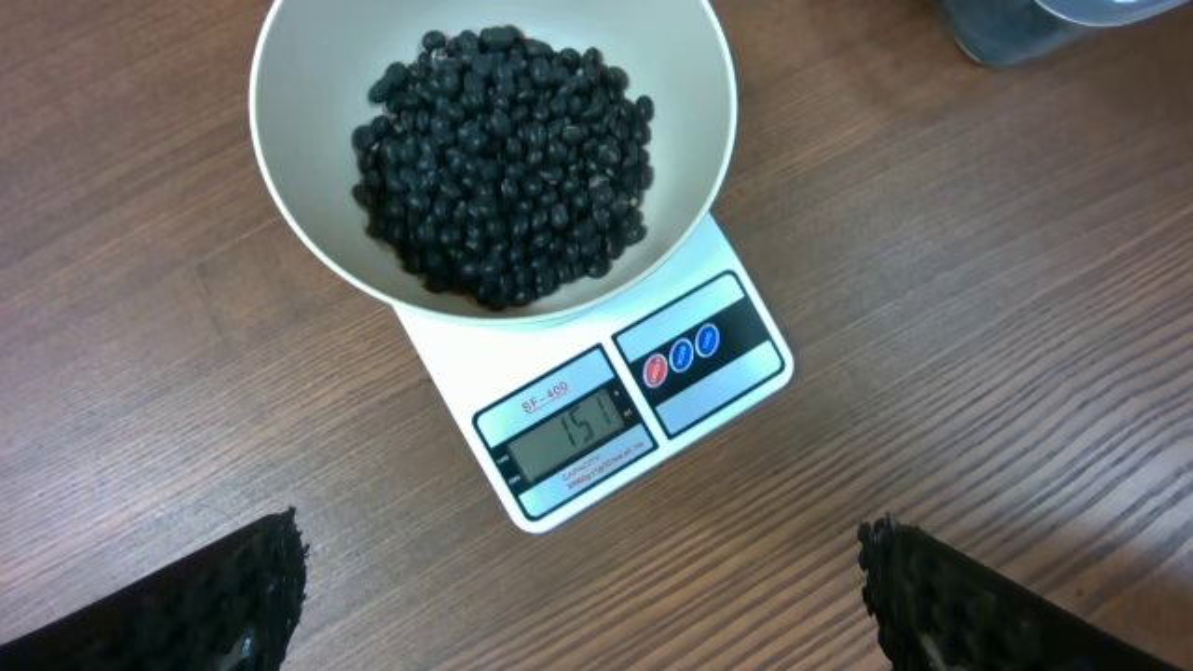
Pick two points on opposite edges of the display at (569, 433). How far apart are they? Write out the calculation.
True size: about 4.9 cm
Edge pixels: (518, 463), (614, 408)
Size in pixels = sqrt((614 - 518)^2 + (463 - 408)^2) = 111 px
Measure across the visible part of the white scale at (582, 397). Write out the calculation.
True size: about 15.0 cm
Edge pixels: (461, 427), (743, 270)
Size in pixels = sqrt((743 - 461)^2 + (427 - 270)^2) = 323 px
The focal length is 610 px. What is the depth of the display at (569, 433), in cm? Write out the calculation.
Depth = focal length * true size / size in pixels = 610 * 4.9 / 111 = 26.9 cm
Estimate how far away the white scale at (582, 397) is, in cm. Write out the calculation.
Depth = focal length * true size / size in pixels = 610 * 15.0 / 323 = 28.3 cm
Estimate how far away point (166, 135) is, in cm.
30.1
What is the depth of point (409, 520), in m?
0.281
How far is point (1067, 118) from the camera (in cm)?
34.4
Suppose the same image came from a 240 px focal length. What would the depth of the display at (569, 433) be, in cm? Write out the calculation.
Depth = focal length * true size / size in pixels = 240 * 4.9 / 111 = 10.6 cm
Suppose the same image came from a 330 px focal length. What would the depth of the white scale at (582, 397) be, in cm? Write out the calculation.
Depth = focal length * true size / size in pixels = 330 * 15.0 / 323 = 15.3 cm
